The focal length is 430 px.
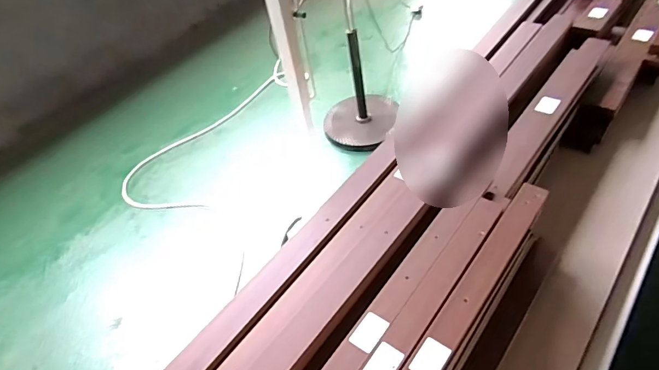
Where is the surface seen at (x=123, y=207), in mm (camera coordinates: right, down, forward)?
(-1015, 115, 2128)

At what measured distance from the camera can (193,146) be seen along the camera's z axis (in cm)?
248.7

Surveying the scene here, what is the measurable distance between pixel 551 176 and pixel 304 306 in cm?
76.5

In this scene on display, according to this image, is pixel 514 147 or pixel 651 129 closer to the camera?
pixel 514 147

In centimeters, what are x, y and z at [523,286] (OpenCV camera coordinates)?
(39.0, 20.5, 85.3)

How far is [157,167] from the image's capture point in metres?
2.345

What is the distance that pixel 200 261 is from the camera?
183.5 centimetres

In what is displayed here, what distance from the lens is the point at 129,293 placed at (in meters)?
1.758

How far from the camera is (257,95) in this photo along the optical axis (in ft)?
9.166

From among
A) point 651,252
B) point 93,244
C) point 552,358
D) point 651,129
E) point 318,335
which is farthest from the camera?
point 93,244

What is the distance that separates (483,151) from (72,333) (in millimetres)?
1642

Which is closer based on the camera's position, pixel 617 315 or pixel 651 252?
pixel 617 315

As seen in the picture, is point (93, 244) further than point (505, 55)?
Yes

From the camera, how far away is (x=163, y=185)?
7.339 ft

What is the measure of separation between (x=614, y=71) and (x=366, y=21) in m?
1.623

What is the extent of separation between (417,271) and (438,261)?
4.4 centimetres

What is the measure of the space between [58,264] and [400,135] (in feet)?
5.322

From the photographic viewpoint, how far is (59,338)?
64.85 inches

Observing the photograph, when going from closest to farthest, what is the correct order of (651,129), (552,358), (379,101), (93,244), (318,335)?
1. (318,335)
2. (552,358)
3. (651,129)
4. (93,244)
5. (379,101)

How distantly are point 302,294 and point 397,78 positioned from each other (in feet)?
7.315

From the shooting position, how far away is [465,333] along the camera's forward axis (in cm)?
69.9

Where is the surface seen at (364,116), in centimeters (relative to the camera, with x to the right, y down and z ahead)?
(19.1, -36.8, 233.7)

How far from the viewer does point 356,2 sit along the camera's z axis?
102.49 inches
